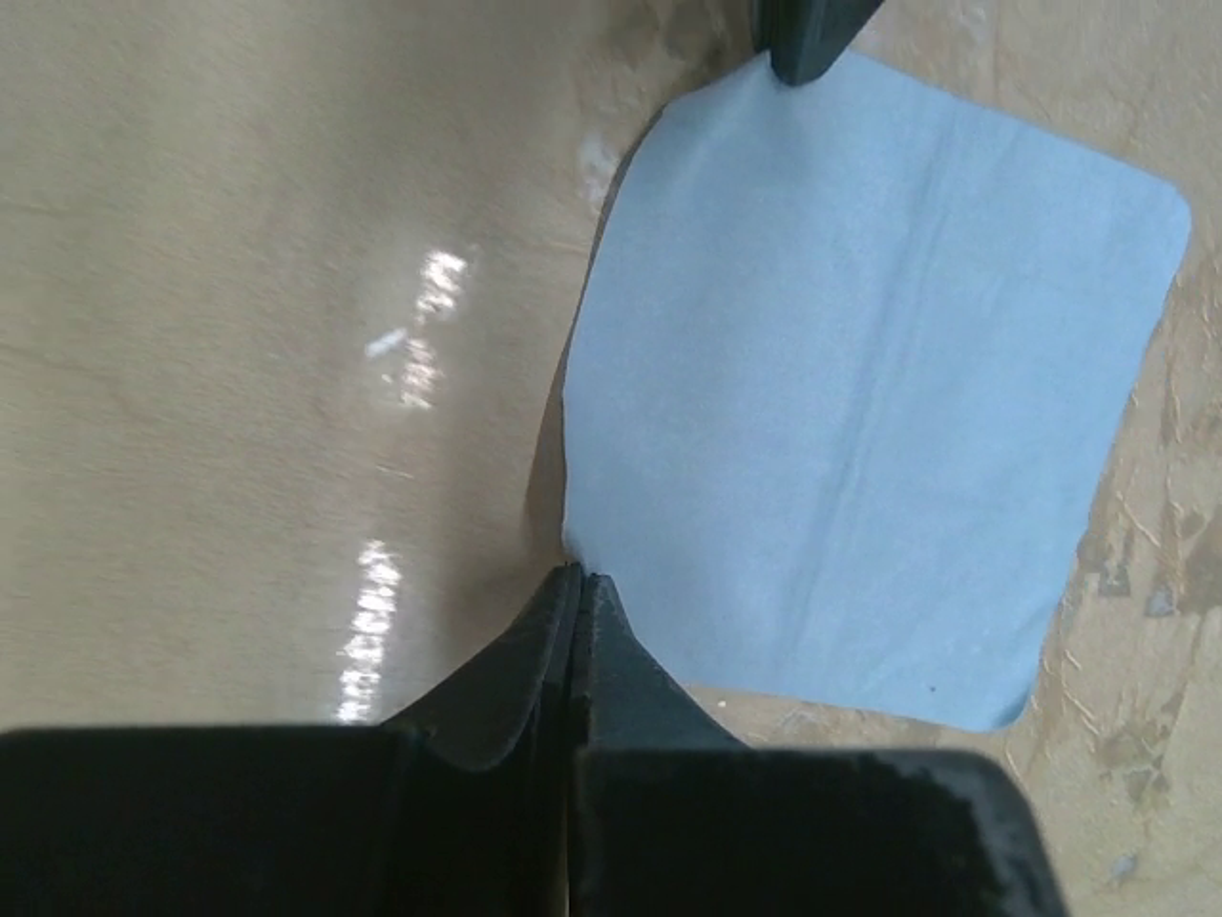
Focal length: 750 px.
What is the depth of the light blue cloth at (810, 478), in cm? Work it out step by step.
Physical size ≈ 14.1 cm
Edges: (738, 689), (944, 95)
Apparent size = sqrt((944 - 738)^2 + (689 - 95)^2) = 629 px
Distance = focal length * physical size / apparent size = 750 * 14.1 / 629 = 16.8 cm
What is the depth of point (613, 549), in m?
0.166
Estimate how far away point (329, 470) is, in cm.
15.5
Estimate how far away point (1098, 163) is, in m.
0.170
